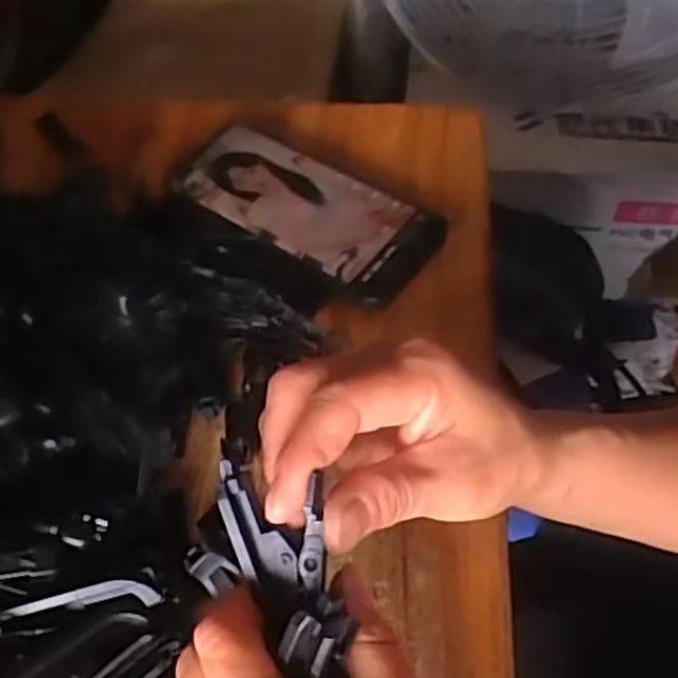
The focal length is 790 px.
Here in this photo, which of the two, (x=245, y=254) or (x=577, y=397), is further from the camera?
(x=577, y=397)

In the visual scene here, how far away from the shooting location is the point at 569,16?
0.805m

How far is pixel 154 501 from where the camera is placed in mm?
350

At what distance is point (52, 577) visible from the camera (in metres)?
0.297

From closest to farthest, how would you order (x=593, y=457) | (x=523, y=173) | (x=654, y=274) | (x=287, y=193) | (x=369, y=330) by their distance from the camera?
(x=593, y=457) < (x=369, y=330) < (x=287, y=193) < (x=523, y=173) < (x=654, y=274)

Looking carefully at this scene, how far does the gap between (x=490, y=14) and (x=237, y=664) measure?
0.776 metres

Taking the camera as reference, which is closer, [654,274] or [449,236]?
[449,236]

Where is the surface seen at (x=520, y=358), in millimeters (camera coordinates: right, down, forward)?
(160, 20, 727)

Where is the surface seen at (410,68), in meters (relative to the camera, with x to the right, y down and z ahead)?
(0.078, -0.314, 0.948)

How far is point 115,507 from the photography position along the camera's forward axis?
33.7 cm

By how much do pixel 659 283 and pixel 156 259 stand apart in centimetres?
71.4

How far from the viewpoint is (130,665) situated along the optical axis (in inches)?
11.59

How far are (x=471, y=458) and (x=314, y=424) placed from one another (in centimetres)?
6.0

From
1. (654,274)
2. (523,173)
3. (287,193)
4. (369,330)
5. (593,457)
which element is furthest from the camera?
(654,274)

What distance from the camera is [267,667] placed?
216 mm

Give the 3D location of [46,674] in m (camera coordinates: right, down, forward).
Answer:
(-0.111, 0.126, 0.282)

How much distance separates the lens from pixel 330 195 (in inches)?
18.92

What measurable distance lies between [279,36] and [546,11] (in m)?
0.431

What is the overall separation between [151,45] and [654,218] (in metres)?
0.702

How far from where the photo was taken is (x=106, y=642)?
29.7 centimetres

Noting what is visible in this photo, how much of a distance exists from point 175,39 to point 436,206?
779 mm

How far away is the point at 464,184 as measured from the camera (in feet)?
1.589
